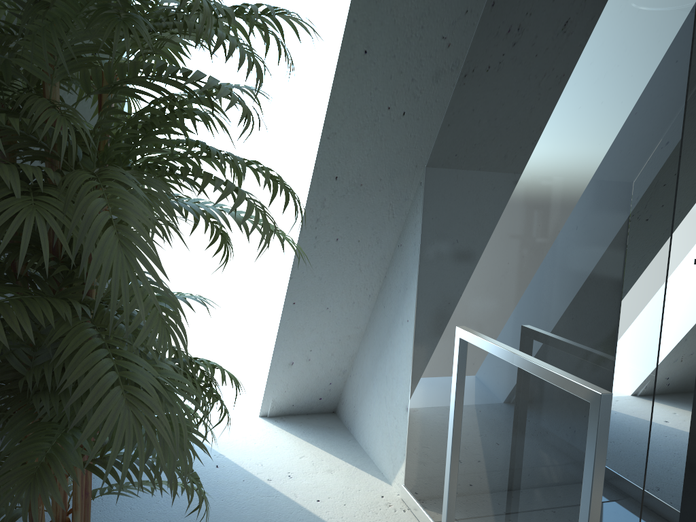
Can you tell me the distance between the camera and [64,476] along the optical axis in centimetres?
95

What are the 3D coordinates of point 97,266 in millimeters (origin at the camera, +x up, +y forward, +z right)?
(-7, 805, -335)

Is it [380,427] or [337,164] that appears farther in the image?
[380,427]

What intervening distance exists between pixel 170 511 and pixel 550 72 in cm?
203

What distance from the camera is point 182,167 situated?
1174 mm

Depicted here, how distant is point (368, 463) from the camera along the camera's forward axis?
281 centimetres

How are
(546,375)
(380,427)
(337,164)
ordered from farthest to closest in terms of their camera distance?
(380,427) → (337,164) → (546,375)

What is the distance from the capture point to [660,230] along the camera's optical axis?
1242 millimetres

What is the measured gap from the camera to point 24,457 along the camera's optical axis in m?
0.94

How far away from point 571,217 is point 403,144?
0.89 m

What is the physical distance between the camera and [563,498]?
4.98ft

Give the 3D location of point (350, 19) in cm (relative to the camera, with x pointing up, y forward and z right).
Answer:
(76, 189, 1)

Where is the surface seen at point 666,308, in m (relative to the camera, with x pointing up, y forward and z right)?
(-0.19, 2.47, 1.31)

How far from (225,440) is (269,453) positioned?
26cm

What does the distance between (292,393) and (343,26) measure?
78.5 inches

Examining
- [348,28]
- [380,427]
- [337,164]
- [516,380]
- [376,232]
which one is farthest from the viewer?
[380,427]

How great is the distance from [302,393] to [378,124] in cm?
166

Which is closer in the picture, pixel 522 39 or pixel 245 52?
pixel 245 52

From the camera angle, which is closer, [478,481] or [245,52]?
[245,52]

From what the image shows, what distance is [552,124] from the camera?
1.59 m

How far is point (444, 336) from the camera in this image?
7.12 feet

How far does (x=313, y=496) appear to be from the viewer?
2.48 metres

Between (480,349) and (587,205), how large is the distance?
647mm
